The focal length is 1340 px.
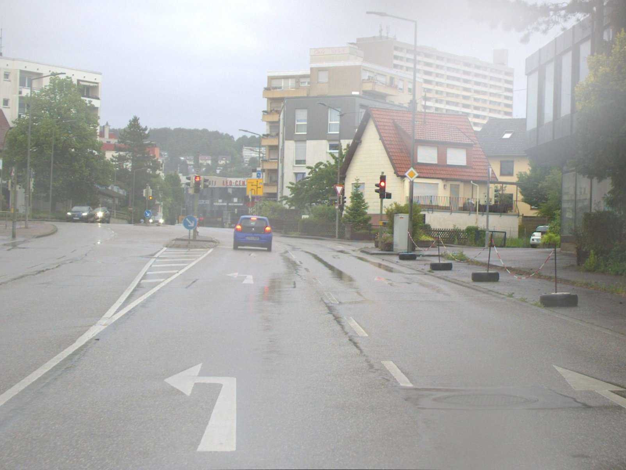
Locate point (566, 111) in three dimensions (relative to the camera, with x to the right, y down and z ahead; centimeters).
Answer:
(853, -411, 4503)

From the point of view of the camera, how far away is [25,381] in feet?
38.5

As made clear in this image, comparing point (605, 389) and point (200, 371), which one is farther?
point (200, 371)

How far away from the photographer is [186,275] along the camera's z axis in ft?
98.6

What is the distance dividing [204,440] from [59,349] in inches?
224

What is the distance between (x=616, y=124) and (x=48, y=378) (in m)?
20.6

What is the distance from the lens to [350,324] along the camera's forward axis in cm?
1817

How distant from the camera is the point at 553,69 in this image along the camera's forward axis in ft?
156

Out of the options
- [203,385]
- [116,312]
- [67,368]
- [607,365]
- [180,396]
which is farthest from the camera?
[116,312]

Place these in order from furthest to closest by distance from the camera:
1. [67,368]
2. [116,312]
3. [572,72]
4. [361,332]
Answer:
[572,72], [116,312], [361,332], [67,368]

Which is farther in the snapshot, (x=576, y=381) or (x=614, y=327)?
(x=614, y=327)

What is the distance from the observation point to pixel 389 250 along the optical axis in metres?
53.2

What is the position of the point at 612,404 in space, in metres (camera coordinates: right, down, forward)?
(2.39, 1.34, 10.69)

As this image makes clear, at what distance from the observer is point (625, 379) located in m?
12.4

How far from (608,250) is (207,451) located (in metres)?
28.0

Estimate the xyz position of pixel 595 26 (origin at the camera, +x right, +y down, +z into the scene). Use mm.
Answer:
(7573, -5563, 35914)

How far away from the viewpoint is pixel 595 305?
876 inches

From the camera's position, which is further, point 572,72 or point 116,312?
point 572,72

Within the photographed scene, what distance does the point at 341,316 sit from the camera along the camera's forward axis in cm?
1960

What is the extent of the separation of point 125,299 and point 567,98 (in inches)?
1045

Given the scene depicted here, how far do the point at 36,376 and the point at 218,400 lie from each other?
213cm

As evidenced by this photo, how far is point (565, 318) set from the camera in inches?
780

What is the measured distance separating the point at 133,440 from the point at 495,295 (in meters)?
17.0
